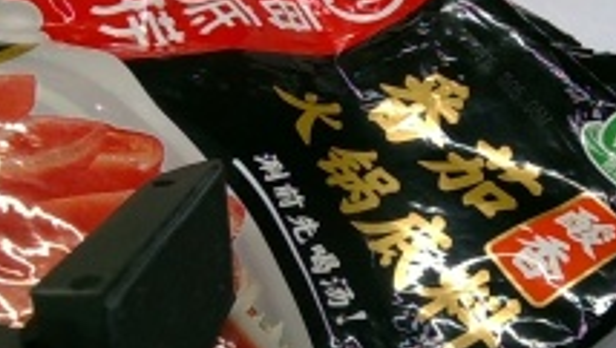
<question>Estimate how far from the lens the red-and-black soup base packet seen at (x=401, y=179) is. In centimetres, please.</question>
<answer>The camera is 14.1 centimeters from the red-and-black soup base packet seen at (x=401, y=179).</answer>
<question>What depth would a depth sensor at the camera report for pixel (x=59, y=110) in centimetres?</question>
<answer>It's roughly 12.5 centimeters from the lens.</answer>
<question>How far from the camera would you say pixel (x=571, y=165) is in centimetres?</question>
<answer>The camera is 13.9 centimeters from pixel (x=571, y=165).</answer>
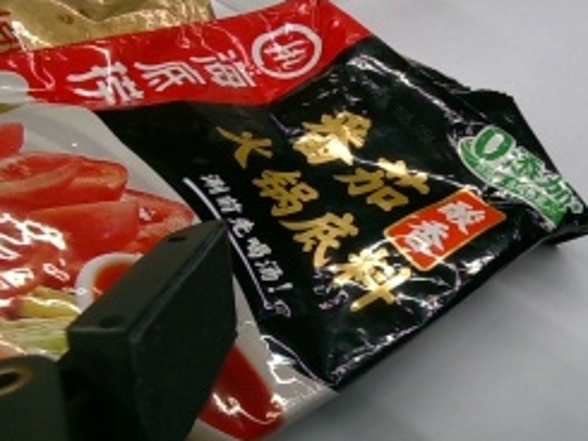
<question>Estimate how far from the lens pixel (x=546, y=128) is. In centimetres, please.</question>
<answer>The camera is 21.4 centimeters from pixel (x=546, y=128).</answer>
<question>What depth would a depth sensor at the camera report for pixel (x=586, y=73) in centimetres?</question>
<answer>It's roughly 24.6 centimeters from the lens.</answer>
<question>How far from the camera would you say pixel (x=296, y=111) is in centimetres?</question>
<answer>The camera is 17.9 centimeters from pixel (x=296, y=111).</answer>
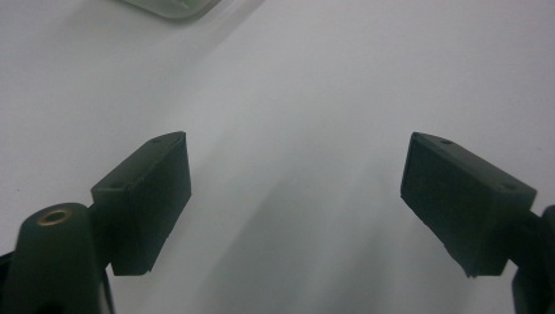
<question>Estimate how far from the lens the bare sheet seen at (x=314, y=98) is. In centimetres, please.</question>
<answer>The camera is 15.3 centimeters from the bare sheet seen at (x=314, y=98).</answer>
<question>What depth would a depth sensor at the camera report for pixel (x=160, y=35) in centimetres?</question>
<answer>It's roughly 19.7 centimeters from the lens.</answer>
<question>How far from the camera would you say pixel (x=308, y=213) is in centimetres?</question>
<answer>The camera is 12.2 centimeters from pixel (x=308, y=213).</answer>
